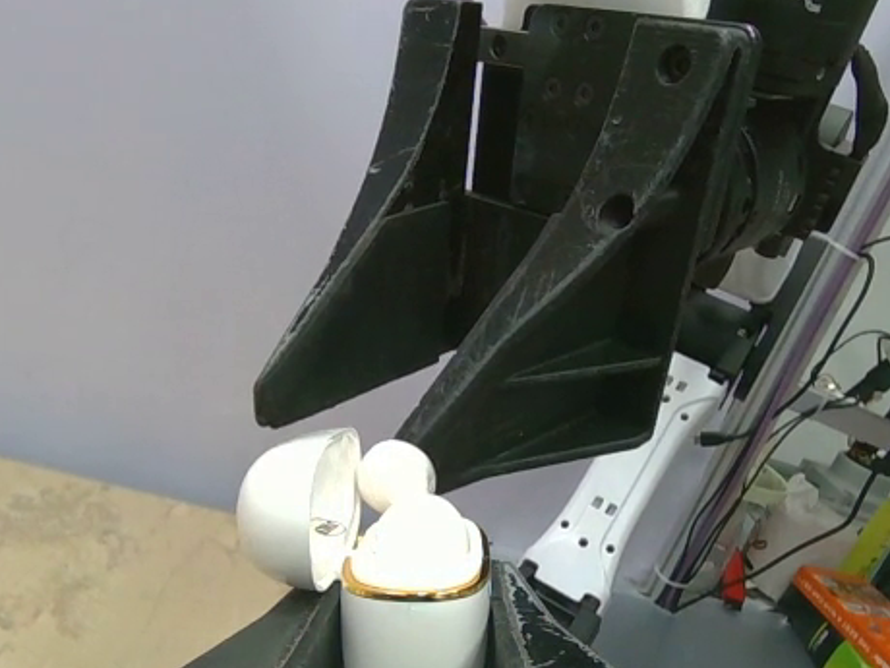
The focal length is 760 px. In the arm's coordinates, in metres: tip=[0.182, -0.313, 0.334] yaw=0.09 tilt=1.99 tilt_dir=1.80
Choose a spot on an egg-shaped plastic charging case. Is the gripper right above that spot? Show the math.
Egg-shaped plastic charging case: pixel (413, 641)
Where the gripper would land: below the image
Error right in the image ≈ -0.004 m
Error up in the image ≈ -0.040 m, after correcting for the viewing angle (in raw pixels, the point is above the landing spot)
Image right, in the arm's axes = (cos(yaw), sin(yaw)) = (cos(0.09), sin(0.09)) = (0.996, 0.090)
Image up, in the arm's axes = (-sin(yaw), cos(yaw)) = (-0.090, 0.996)
Move = error right * image right + error up * image up = -0.004 * (0.996, 0.090) + (-0.040) * (-0.090, 0.996) = (0.000, -0.040) m
New position = tip + move = (0.182, -0.313) + (0.000, -0.040) = (0.182, -0.353) m
Length of the move = sqrt(0.000^2 + (-0.040)^2) = 0.040 m
Lined up (within 0.02 m)? 0.040 >= 0.02, so no
